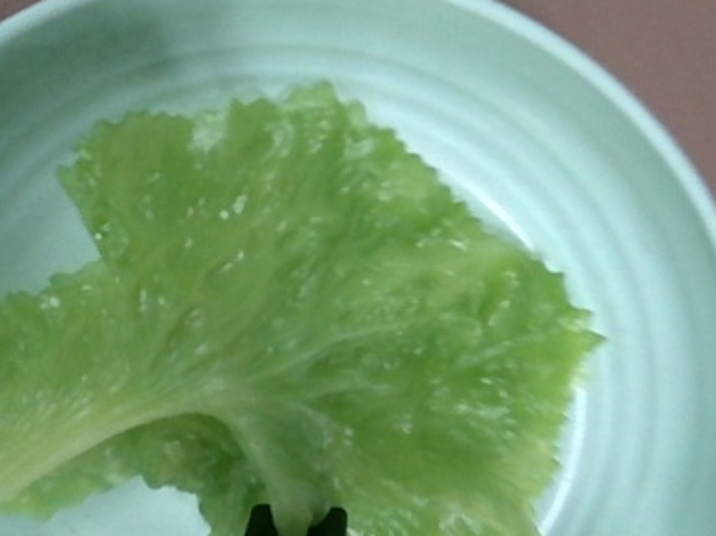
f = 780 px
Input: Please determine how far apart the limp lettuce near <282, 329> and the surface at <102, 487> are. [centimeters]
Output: ~5.3 cm
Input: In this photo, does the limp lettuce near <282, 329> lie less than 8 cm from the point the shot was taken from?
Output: No.
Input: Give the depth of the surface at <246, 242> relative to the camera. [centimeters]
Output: About 14.8 cm.
